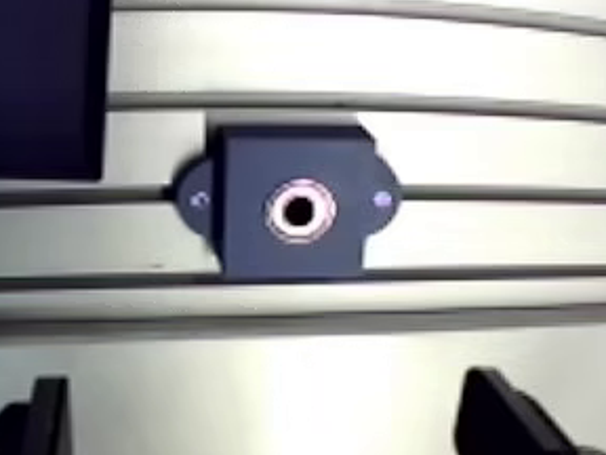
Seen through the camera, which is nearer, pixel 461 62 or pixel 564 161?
pixel 461 62

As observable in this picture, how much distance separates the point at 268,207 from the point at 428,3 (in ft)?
0.44

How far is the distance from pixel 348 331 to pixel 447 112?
0.14m

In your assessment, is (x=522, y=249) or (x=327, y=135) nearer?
(x=327, y=135)

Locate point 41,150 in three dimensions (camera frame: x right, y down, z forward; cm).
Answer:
(-12.5, -3.8, 37.4)

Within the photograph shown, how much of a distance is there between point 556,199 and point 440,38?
0.13m

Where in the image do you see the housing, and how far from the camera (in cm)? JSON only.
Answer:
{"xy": [291, 211], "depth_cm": 41.1}

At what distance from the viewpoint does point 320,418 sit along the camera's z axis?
1.585 ft

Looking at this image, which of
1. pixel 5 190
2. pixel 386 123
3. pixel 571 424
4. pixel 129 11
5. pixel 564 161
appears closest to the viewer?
pixel 129 11

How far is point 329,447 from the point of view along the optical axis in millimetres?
494

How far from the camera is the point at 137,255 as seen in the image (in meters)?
0.42

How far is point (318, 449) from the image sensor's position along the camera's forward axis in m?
0.49

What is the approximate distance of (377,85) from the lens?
0.41 m

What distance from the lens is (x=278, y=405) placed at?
1.551ft

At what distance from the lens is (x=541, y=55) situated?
1.392 feet

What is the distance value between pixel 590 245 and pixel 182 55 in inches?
10.78

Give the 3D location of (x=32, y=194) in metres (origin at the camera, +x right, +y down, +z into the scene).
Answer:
(-0.138, -0.018, 0.399)

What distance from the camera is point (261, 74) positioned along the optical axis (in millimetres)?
397
